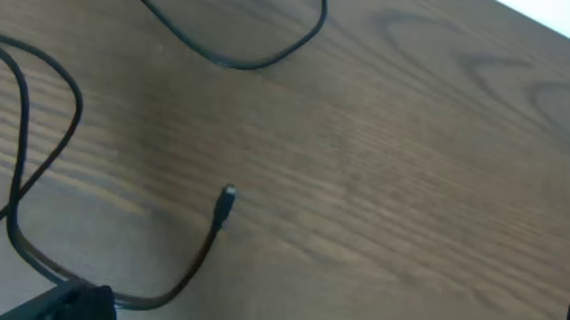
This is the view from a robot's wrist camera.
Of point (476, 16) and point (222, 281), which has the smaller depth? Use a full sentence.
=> Point (476, 16) and point (222, 281) differ in depth, and the closer of them is point (222, 281).
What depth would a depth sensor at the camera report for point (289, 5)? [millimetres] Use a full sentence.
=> Point (289, 5) lies at roughly 484 mm from the camera.
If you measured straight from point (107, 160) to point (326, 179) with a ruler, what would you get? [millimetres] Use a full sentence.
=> The segment joining point (107, 160) and point (326, 179) has a length of 179 mm.
